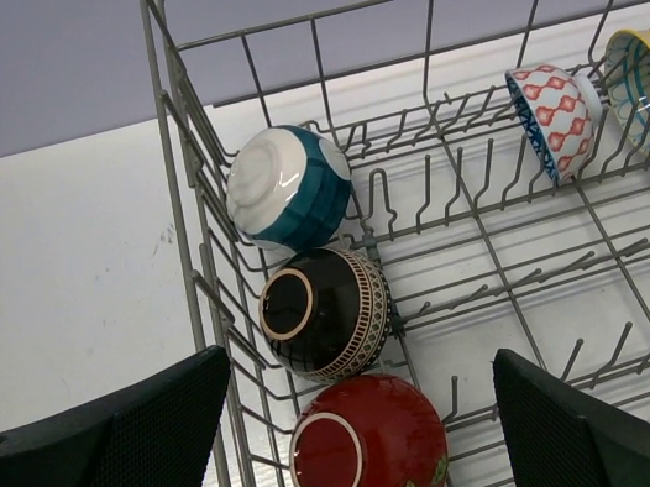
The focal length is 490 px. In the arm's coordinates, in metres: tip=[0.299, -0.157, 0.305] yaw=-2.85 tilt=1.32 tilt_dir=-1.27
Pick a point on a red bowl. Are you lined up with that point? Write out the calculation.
Red bowl: pixel (368, 451)
Where the gripper would land, going straight down: (377, 443)
Offset right in the image ≈ -0.006 m
Offset up in the image ≈ -0.005 m
Image right, in the arm's axes = (cos(yaw), sin(yaw)) = (cos(-2.85), sin(-2.85)) = (-0.958, -0.287)
Image up, in the arm's axes = (-sin(yaw), cos(yaw)) = (0.287, -0.958)
Move = offset right × image right + offset up × image up = -0.006 × (-0.958, -0.287) + (-0.005) × (0.287, -0.958) = (0.004, 0.007) m
Target = tip + move = (0.299, -0.157) + (0.004, 0.007) = (0.303, -0.150) m
Length of the move = √(0.004² + 0.007²) = 0.008 m
Lined up (within 0.02 m)? 0.008 < 0.02, so yes
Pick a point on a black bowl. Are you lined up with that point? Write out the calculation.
Black bowl: pixel (325, 309)
Where the gripper would land, going straight down: (377, 443)
Offset right in the image ≈ -0.040 m
Offset up in the image ≈ 0.094 m
Image right, in the arm's axes = (cos(yaw), sin(yaw)) = (cos(-2.85), sin(-2.85)) = (-0.958, -0.287)
Image up, in the arm's axes = (-sin(yaw), cos(yaw)) = (0.287, -0.958)
Move = offset right × image right + offset up × image up = -0.040 × (-0.958, -0.287) + 0.094 × (0.287, -0.958) = (0.065, -0.079) m
Target = tip + move = (0.299, -0.157) + (0.065, -0.079) = (0.364, -0.236) m
Length of the move = √(0.065² + (-0.079)²) = 0.102 m
Lined up (within 0.02 m)? 0.102 ≥ 0.02, so no
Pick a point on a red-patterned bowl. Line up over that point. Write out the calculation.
Red-patterned bowl: pixel (551, 114)
Where the gripper would land, going straight down: (377, 443)
Offset right in the image ≈ 0.141 m
Offset up in the image ≈ 0.266 m
Image right, in the arm's axes = (cos(yaw), sin(yaw)) = (cos(-2.85), sin(-2.85)) = (-0.958, -0.287)
Image up, in the arm's axes = (-sin(yaw), cos(yaw)) = (0.287, -0.958)
Move = offset right × image right + offset up × image up = 0.141 × (-0.958, -0.287) + 0.266 × (0.287, -0.958) = (-0.059, -0.295) m
Target = tip + move = (0.299, -0.157) + (-0.059, -0.295) = (0.240, -0.452) m
Length of the move = √((-0.059)² + (-0.295)²) = 0.301 m
Lined up before the move (within 0.02 m)? 0.301 ≥ 0.02, so no
